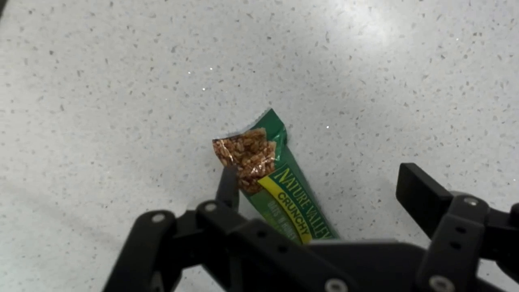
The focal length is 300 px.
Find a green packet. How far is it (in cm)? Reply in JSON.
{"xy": [273, 183], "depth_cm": 19.6}
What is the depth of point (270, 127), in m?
0.197
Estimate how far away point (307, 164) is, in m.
0.218
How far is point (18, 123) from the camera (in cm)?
21.4
